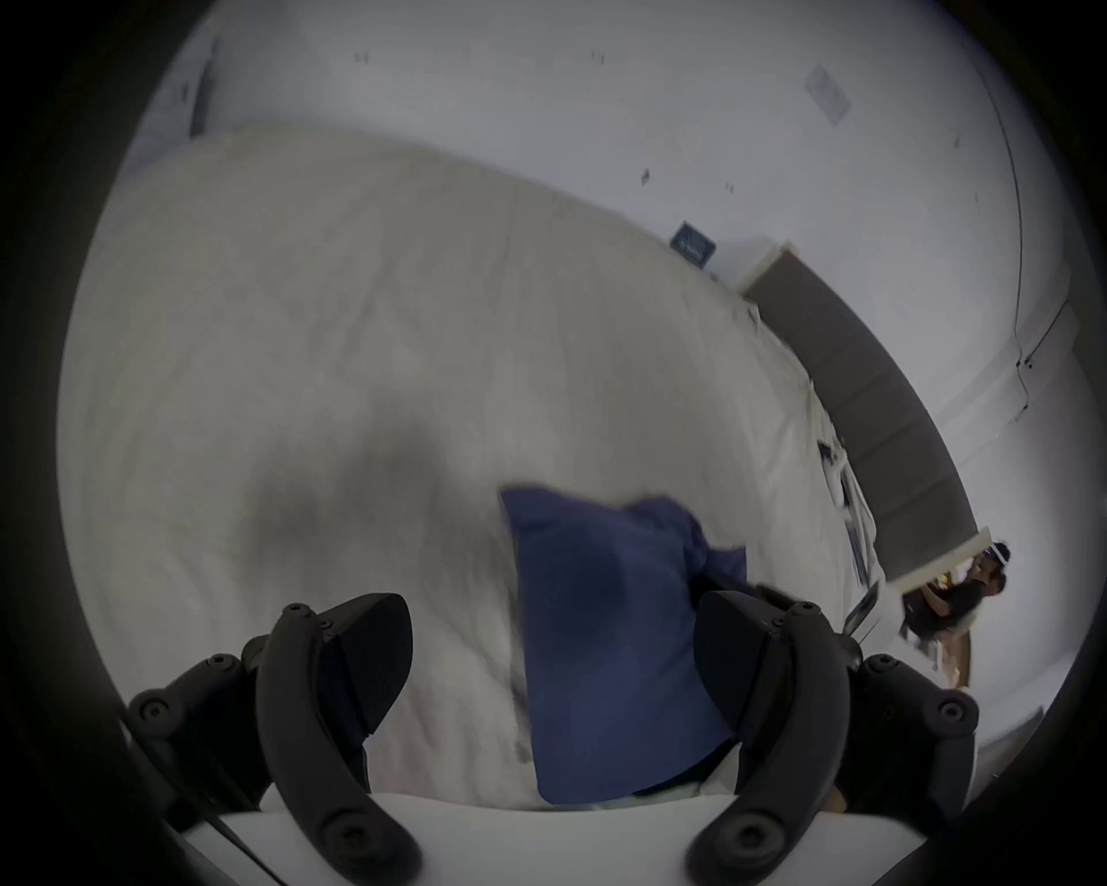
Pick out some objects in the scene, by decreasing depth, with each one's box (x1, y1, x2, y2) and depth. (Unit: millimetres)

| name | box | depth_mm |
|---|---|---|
| dark blue box | [670, 222, 716, 269] | 989 |
| blue folded cloth | [501, 487, 745, 804] | 151 |

